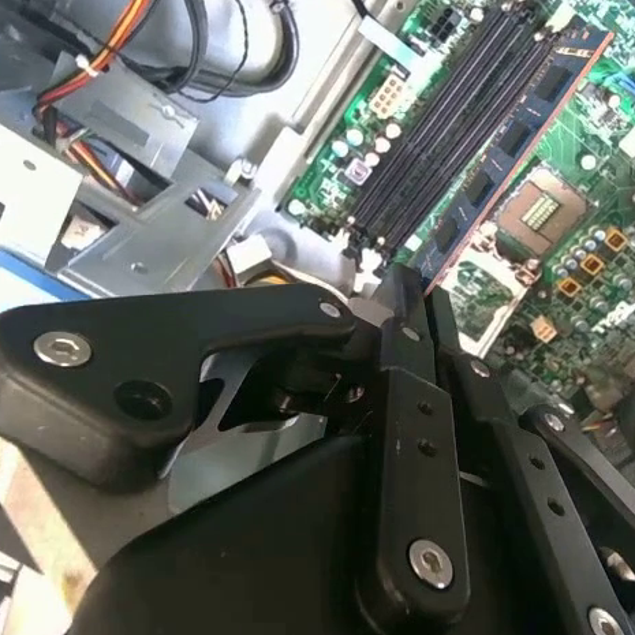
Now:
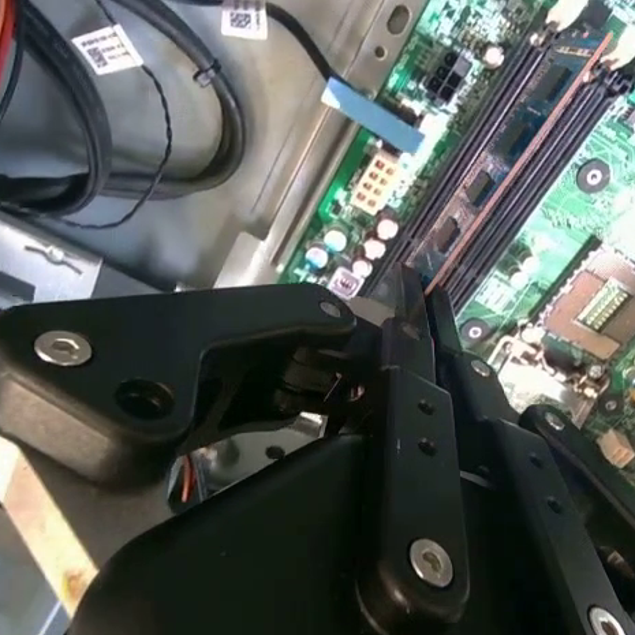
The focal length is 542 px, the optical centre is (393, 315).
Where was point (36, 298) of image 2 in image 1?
[147, 143]
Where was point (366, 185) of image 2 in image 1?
[381, 96]
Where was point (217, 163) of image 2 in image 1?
[275, 73]
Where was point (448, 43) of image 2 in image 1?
[448, 3]
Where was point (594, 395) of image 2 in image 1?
[530, 282]
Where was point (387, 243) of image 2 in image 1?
[391, 142]
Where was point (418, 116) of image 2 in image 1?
[422, 51]
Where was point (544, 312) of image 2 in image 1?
[497, 211]
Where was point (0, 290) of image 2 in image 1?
[124, 134]
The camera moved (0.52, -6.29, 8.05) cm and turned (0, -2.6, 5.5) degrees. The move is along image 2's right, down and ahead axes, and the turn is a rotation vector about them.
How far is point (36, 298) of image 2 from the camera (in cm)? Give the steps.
Same point in image 1: (147, 143)
Lens distortion: small
Without the rotation = (147, 143) rotated by (0, 2.6, -5.5) degrees = (161, 169)
Shift in y = 169 - 298 = -129 px
Pixels from centre = 169 - 315 = -146 px
Depth = (focal length × move down - pixels from centre × move ahead) / shift = (542 × (-6.29) - (-146) × 8.05) / (-129) = (-3409.18 - (-1175.3)) / (-129) = -2233.88 / (-129) = 17.3 cm
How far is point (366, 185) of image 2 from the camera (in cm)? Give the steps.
Same point in image 1: (381, 96)
Lens distortion: small
Without the rotation = (381, 96) rotated by (0, 2.6, -5.5) degrees = (385, 97)
Shift in y = 97 - 185 = -88 px
Pixels from centre = 97 - 315 = -218 px
Depth = (focal length × move down - pixels from centre × move ahead) / shift = (542 × (-6.29) - (-218) × 8.05) / (-88) = (-3409.18 - (-1754.9)) / (-88) = -1654.28 / (-88) = 18.8 cm
